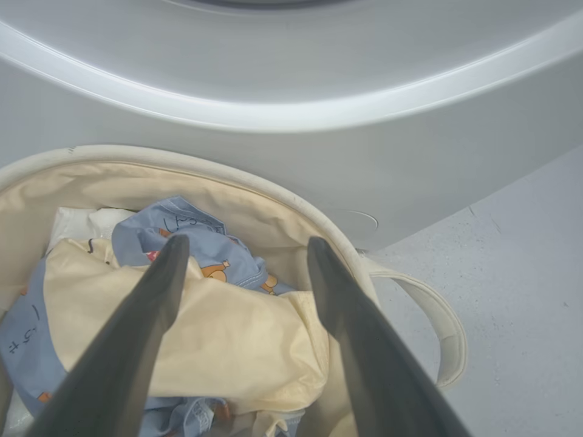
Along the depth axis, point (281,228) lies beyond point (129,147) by 4.7 centimetres.
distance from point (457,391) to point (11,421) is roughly 54.2 centimetres
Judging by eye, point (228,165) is 24.4 centimetres from the camera.
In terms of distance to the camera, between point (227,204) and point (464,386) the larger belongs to point (464,386).
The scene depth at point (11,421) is 19.9 centimetres.
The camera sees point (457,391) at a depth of 46.8 centimetres.
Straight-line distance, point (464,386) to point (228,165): 48.8 centimetres.
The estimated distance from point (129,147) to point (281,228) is 14.0 centimetres.
